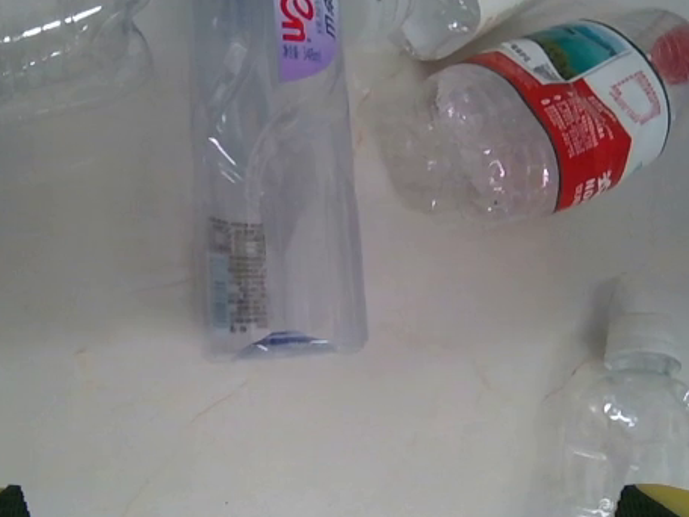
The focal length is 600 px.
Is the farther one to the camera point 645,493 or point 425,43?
point 425,43

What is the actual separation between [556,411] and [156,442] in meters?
0.188

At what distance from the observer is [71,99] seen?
205 mm

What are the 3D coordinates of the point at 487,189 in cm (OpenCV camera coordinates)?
(5.3, -2.5, 22.8)

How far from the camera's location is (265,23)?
0.620 ft

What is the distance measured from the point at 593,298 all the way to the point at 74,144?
254 mm

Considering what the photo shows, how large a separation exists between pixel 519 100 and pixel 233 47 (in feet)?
0.377

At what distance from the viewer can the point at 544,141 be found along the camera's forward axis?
23.7 cm

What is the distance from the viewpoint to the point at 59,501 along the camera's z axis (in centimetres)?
17.7

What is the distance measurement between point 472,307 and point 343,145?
11.1cm

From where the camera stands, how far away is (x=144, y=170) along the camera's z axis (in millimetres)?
213

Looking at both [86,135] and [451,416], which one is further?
[451,416]

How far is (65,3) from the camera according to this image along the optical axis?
0.560ft

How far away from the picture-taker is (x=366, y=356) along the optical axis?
241 mm

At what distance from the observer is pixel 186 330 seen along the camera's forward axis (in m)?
0.208

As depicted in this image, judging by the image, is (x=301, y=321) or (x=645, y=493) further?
(x=301, y=321)

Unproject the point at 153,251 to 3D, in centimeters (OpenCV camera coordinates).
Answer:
(-6.8, -0.2, 20.8)

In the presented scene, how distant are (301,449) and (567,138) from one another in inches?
6.37

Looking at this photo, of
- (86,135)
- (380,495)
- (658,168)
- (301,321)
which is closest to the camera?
(301,321)

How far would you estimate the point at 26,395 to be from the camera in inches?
7.06

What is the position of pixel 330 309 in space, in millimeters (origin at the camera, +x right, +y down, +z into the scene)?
(-5, 16, 186)

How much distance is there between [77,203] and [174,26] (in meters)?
0.081

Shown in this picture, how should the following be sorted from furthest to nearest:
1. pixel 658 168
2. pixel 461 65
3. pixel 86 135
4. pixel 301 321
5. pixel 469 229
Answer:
1. pixel 658 168
2. pixel 469 229
3. pixel 461 65
4. pixel 86 135
5. pixel 301 321
